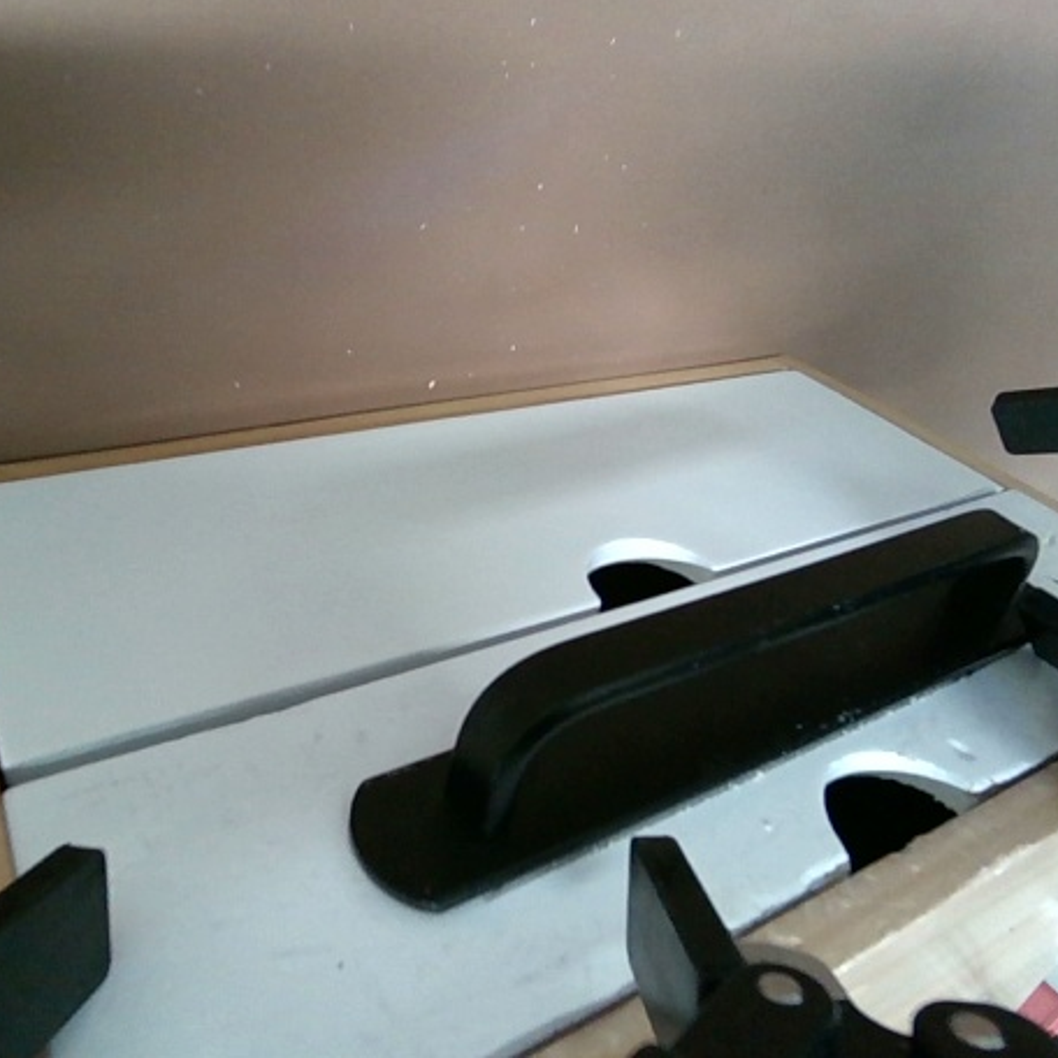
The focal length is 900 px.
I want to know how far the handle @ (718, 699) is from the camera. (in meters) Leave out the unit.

0.198

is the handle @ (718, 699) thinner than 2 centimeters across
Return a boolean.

False

